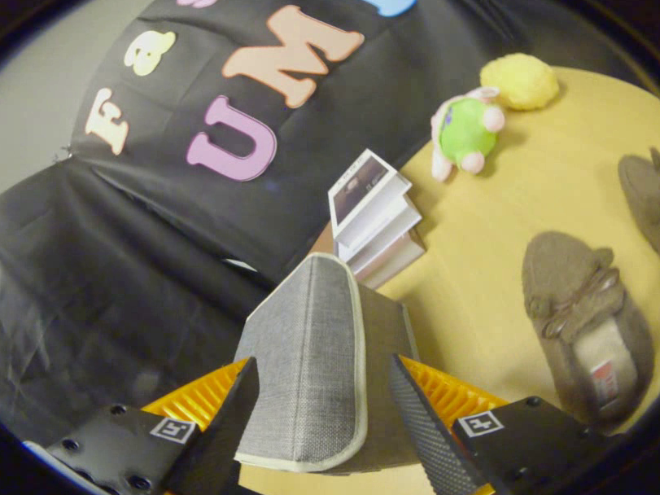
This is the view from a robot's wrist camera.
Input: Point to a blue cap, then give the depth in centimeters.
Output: can't see any blue cap
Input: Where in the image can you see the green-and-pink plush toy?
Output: [466, 130]
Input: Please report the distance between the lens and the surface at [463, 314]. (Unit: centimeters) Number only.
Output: 30.2
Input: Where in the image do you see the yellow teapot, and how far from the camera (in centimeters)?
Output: yellow teapot not visible
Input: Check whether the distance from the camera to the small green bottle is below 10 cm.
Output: small green bottle not found
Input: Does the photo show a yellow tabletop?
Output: yes
